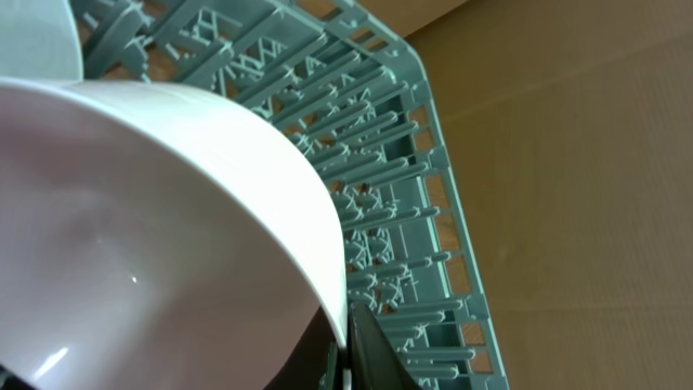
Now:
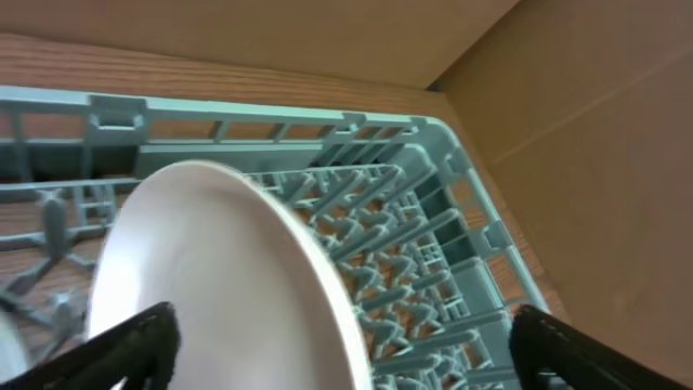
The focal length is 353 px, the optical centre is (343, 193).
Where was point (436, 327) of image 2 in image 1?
[377, 218]
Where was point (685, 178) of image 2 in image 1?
[570, 159]
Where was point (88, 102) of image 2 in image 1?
out of view
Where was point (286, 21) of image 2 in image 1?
out of view
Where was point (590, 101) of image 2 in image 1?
[522, 87]
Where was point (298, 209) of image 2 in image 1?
[286, 82]
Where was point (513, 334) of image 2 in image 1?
on the gripper
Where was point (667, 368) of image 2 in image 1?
[521, 302]
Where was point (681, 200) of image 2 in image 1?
[563, 176]
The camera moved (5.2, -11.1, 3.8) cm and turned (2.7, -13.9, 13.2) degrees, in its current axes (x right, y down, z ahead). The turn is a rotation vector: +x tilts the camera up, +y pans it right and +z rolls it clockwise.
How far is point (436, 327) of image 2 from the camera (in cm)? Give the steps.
In image 1: (377, 218)
Lens distortion: small
With the camera's turn undone = (377, 218) rotated by (-2.7, 13.9, -13.2) degrees = (474, 217)
Disparity in y = 217 - 327 = -110 px
Pixels from centre = 217 - 193 = 24 px
Depth = (focal length * move down - pixels from centre * move ahead) / disparity = (353 * (-11.1) - 24 * 3.8) / (-110) = (-3918.3 - 91.2) / (-110) = -4009.5 / (-110) = 36.5 cm
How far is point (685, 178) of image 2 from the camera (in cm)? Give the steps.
In image 1: (570, 159)
Lens distortion: small
With the camera's turn undone = (570, 159) rotated by (-2.7, 13.9, -13.2) degrees = (697, 97)
Disparity in y = 97 - 178 = -81 px
Pixels from centre = 97 - 193 = -96 px
Depth = (focal length * move down - pixels from centre * move ahead) / disparity = (353 * (-11.1) - (-96) * 3.8) / (-81) = (-3918.3 - (-364.8)) / (-81) = -3553.5 / (-81) = 43.9 cm
